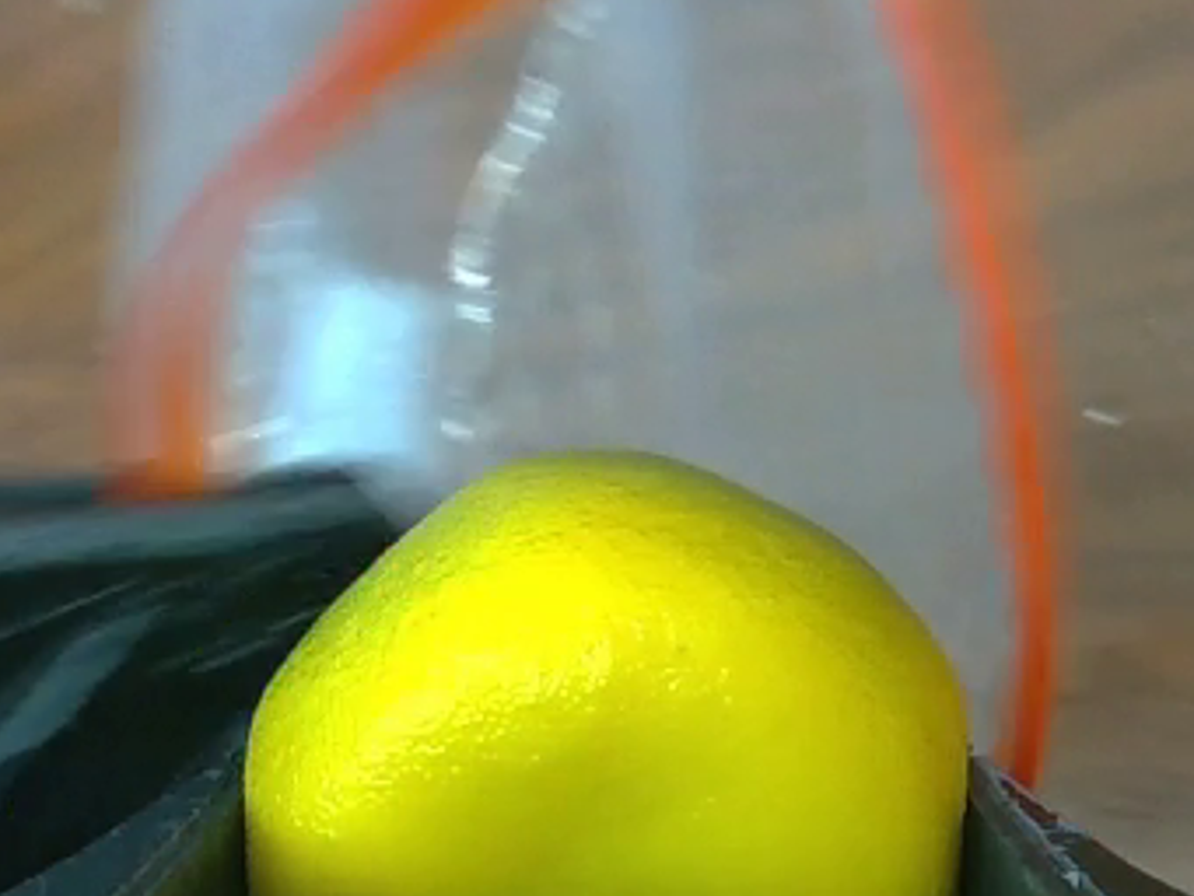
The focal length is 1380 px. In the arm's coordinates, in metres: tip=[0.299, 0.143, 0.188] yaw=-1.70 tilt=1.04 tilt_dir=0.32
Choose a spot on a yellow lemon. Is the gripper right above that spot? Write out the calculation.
Yellow lemon: pixel (604, 810)
Spot straight below the gripper: (1105, 717)
Gap right in the picture ≈ 0.022 m (as if seen from straight overhead; perspective puts the point's pixel left of the landing spot)
Gap up in the picture ≈ 0.002 m
Picture right, in the arm's axes = (cos(yaw), sin(yaw)) = (cos(-1.70), sin(-1.70)) = (-0.129, -0.992)
Picture up, in the arm's axes = (-sin(yaw), cos(yaw)) = (0.992, -0.129)
Move = gap right × picture right + gap up × picture up = 0.022 × (-0.129, -0.992) + 0.002 × (0.992, -0.129) = (-0.001, -0.022) m
Goal = tip + move = (0.299, 0.143) + (-0.001, -0.022) = (0.298, 0.121) m
Length of the move = √((-0.001)² + (-0.022)²) = 0.022 m
Lined up (within 0.02 m)? 0.022 ≥ 0.02, so no
